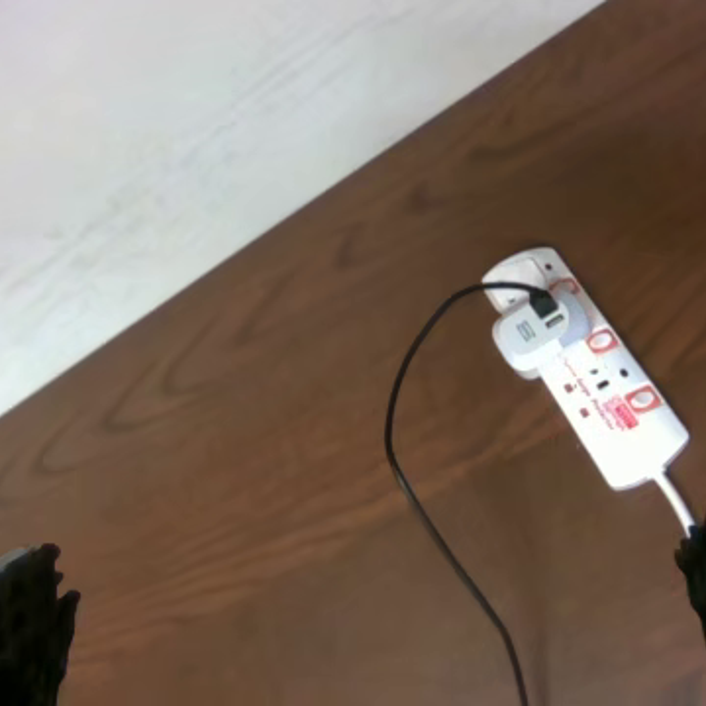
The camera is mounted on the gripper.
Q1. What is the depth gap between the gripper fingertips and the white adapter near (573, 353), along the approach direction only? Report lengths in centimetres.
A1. 37.6

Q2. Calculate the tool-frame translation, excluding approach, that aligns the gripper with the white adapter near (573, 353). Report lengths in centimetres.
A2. 16.9 right, then 13.6 down

